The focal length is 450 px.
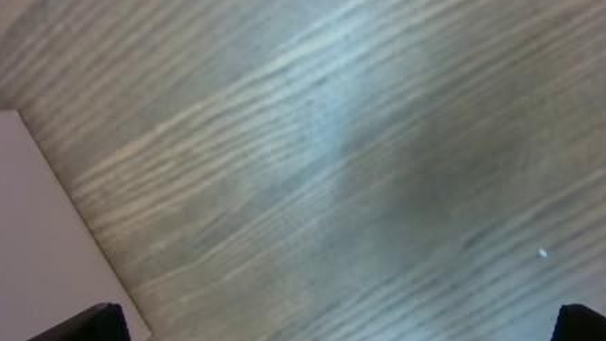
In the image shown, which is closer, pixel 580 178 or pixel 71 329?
pixel 71 329

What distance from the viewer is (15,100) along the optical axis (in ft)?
1.059

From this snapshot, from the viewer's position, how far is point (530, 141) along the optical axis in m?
0.265

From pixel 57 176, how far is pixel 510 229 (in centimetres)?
31.1

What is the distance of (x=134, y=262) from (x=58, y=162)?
3.48 inches

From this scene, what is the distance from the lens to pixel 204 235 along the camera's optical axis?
0.315 m

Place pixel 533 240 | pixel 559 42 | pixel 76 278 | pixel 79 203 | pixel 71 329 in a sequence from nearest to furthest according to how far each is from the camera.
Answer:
pixel 71 329 → pixel 559 42 → pixel 533 240 → pixel 76 278 → pixel 79 203

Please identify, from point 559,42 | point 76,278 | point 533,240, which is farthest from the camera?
point 76,278

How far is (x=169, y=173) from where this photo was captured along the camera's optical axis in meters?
0.312

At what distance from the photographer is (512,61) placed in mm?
260

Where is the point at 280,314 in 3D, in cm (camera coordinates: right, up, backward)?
(-1.5, -10.0, -31.5)

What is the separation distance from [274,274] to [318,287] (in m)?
0.032

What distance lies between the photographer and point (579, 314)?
0.270 feet

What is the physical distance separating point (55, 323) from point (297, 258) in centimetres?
14.7

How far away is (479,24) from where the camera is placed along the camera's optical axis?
259 millimetres

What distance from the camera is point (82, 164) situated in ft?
1.058

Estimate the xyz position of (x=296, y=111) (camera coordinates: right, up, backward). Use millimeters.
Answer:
(-4, 38, -289)

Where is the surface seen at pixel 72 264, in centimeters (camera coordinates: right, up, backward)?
(-14.9, -6.1, -30.1)

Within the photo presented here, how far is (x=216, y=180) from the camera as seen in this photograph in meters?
0.307

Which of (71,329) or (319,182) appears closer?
(71,329)

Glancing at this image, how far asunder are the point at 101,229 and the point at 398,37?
0.798 feet

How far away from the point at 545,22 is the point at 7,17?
13.69 inches

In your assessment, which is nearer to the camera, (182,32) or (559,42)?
(559,42)
